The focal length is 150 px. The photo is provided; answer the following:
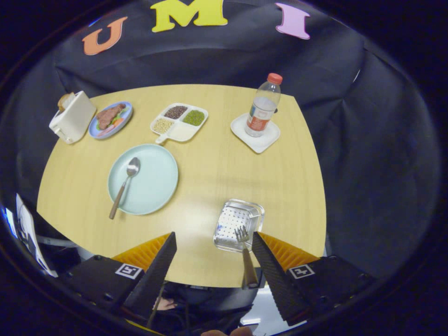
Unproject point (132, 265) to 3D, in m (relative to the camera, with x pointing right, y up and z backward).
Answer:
(-0.061, -0.074, -0.064)

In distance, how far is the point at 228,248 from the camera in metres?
0.29

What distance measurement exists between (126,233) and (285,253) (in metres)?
0.37

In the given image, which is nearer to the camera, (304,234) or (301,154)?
(304,234)

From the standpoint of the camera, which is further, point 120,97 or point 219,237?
point 120,97

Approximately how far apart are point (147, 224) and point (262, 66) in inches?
33.32

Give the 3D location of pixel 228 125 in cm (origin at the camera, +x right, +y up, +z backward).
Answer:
(1.5, 15.8, -47.4)

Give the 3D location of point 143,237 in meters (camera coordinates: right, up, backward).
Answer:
(-0.193, -0.192, -0.286)

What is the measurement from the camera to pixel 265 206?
0.36m

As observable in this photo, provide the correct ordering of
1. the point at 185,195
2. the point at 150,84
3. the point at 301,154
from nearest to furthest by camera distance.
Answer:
the point at 185,195, the point at 301,154, the point at 150,84

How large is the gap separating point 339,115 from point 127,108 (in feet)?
3.49

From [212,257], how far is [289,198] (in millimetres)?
260

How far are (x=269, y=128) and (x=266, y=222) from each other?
33.3cm

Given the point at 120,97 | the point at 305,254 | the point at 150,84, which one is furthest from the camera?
the point at 150,84

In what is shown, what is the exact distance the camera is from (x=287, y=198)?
372 mm

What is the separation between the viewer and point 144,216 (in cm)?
31.4

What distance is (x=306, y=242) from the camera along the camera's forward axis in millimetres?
311

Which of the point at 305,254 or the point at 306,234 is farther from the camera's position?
the point at 306,234

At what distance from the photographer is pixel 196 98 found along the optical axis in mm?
534

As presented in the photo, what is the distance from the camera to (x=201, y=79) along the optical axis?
0.64 metres

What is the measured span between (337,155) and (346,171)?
12.7 centimetres

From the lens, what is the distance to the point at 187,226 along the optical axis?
316mm

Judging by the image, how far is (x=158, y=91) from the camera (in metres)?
0.56
